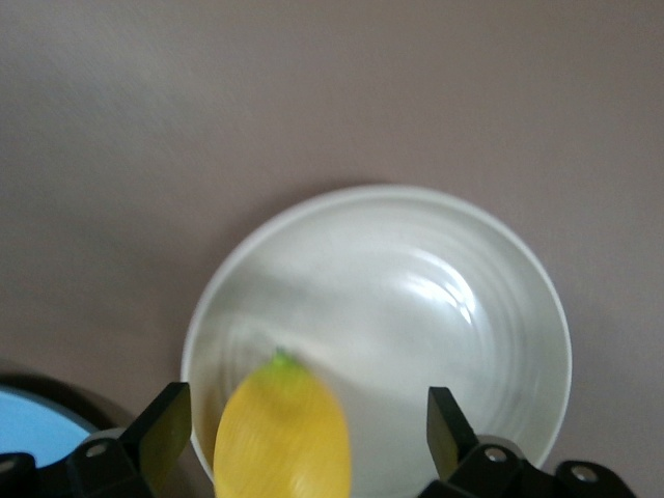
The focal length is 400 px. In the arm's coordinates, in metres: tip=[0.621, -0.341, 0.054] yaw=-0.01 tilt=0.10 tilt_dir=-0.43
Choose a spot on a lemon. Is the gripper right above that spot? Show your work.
Lemon: at (283, 435)
Where the gripper would land: (307, 358)
Gap right in the picture ~ -0.011 m
Gap up in the picture ~ -0.016 m
Picture right, in the arm's axes = (cos(yaw), sin(yaw)) = (cos(-0.01), sin(-0.01)) = (1.000, -0.010)
Picture up, in the arm's axes = (-sin(yaw), cos(yaw)) = (0.010, 1.000)
Move = gap right * picture right + gap up * picture up = -0.011 * (1.000, -0.010) + (-0.016) * (0.010, 1.000) = (-0.011, -0.016) m
Goal = tip + move = (0.621, -0.341) + (-0.011, -0.016) = (0.610, -0.357) m
Distance to move = sqrt((-0.011)**2 + (-0.016)**2) = 0.019 m
Lined up (within 0.02 m)? 0.019 < 0.02, so yes
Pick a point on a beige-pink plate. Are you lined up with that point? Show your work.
Beige-pink plate: at (415, 291)
Where the gripper would land: (307, 358)
Gap right in the picture ~ 0.058 m
Gap up in the picture ~ 0.035 m
Picture right, in the arm's axes = (cos(yaw), sin(yaw)) = (cos(-0.01), sin(-0.01)) = (1.000, -0.010)
Picture up, in the arm's axes = (-sin(yaw), cos(yaw)) = (0.010, 1.000)
Move = gap right * picture right + gap up * picture up = 0.058 * (1.000, -0.010) + 0.035 * (0.010, 1.000) = (0.058, 0.034) m
Goal = tip + move = (0.621, -0.341) + (0.058, 0.034) = (0.679, -0.307) m
Distance to move = sqrt(0.058**2 + 0.034**2) = 0.067 m
Lined up (within 0.02 m)? 0.067 >= 0.02, so no
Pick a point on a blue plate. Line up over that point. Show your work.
Blue plate: at (32, 425)
Where the gripper would land: (307, 358)
Gap right in the picture ~ -0.143 m
Gap up in the picture ~ -0.030 m
Picture right, in the arm's axes = (cos(yaw), sin(yaw)) = (cos(-0.01), sin(-0.01)) = (1.000, -0.010)
Picture up, in the arm's axes = (-sin(yaw), cos(yaw)) = (0.010, 1.000)
Move = gap right * picture right + gap up * picture up = -0.143 * (1.000, -0.010) + (-0.030) * (0.010, 1.000) = (-0.143, -0.029) m
Goal = tip + move = (0.621, -0.341) + (-0.143, -0.029) = (0.478, -0.370) m
Distance to move = sqrt((-0.143)**2 + (-0.029)**2) = 0.146 m
Lined up before moving (within 0.02 m)? 0.146 >= 0.02, so no
